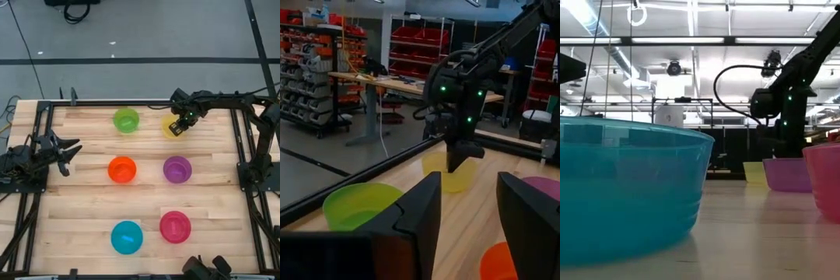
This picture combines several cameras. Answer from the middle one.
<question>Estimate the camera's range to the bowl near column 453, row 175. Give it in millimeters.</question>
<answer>520</answer>
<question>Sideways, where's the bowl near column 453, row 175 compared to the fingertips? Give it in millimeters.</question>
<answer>left: 6</answer>
